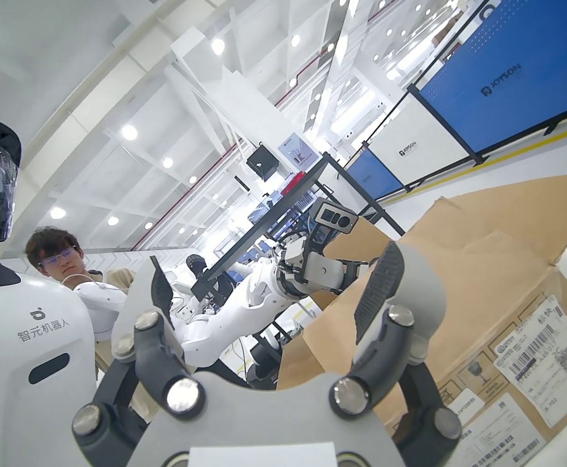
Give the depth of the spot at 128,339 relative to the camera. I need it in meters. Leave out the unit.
0.08
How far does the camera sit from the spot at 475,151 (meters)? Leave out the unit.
2.40
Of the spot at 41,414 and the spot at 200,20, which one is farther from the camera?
spot at 200,20
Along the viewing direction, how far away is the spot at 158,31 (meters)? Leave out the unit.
3.04
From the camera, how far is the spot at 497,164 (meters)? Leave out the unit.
2.08
